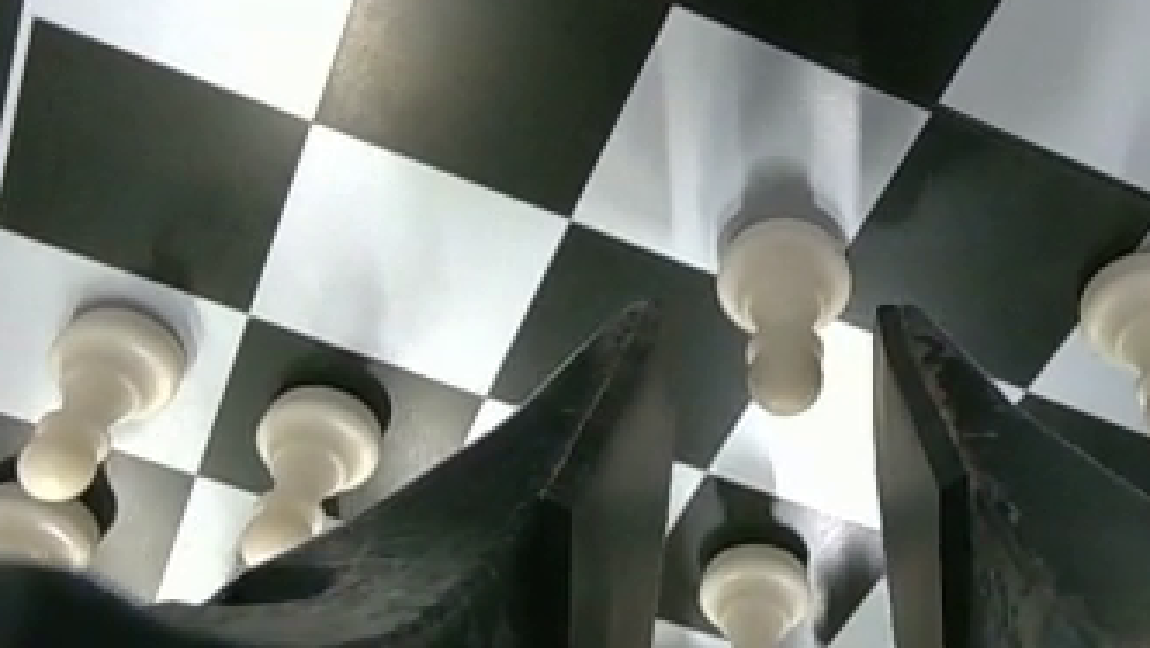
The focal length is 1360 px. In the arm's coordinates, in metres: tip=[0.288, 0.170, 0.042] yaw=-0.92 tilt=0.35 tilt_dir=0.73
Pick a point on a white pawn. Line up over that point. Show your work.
White pawn: pixel (784, 268)
Spot straight below the gripper: (763, 347)
Error right in the image: about 0.002 m
Error up in the image: about 0.003 m
Image right, in the arm's axes = (cos(yaw), sin(yaw)) = (cos(-0.92), sin(-0.92)) = (0.606, -0.796)
Image up, in the arm's axes = (-sin(yaw), cos(yaw)) = (0.796, 0.606)
Move = error right * image right + error up * image up = 0.002 * (0.606, -0.796) + 0.003 * (0.796, 0.606) = (0.004, 0.000) m
New position = tip + move = (0.288, 0.170) + (0.004, 0.000) = (0.292, 0.170) m
Distance to move = sqrt(0.004^2 + 0.000^2) = 0.004 m
Lined up already (within 0.02 m)? 0.004 < 0.02, so yes
